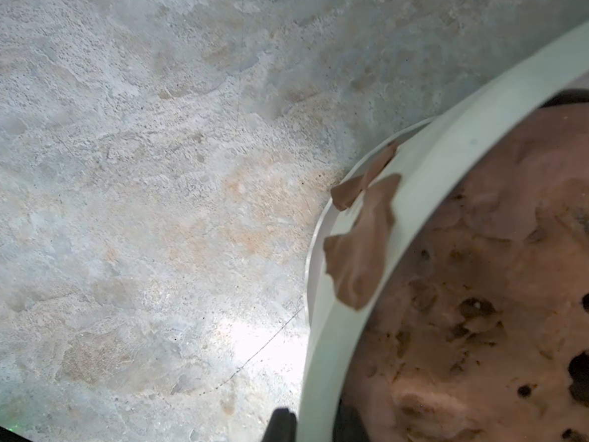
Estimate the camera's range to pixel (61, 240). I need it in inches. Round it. 10 inches.
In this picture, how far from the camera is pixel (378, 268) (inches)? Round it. 3 inches.
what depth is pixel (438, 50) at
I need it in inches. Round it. 9 inches.
